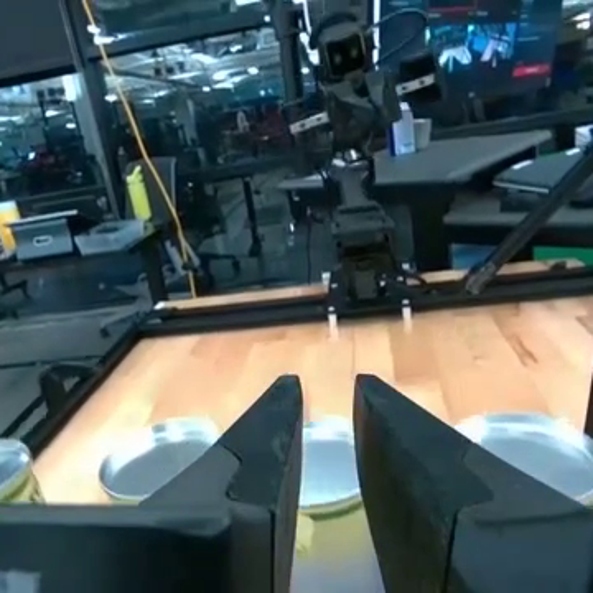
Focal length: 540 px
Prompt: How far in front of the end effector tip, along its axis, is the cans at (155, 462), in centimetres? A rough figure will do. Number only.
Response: 14

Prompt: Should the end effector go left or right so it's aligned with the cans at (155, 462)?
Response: left

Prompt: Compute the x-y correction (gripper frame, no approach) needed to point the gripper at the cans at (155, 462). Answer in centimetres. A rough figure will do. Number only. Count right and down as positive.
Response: [-7, 12]

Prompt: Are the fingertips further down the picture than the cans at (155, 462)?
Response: no

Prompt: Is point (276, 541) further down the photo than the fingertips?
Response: yes

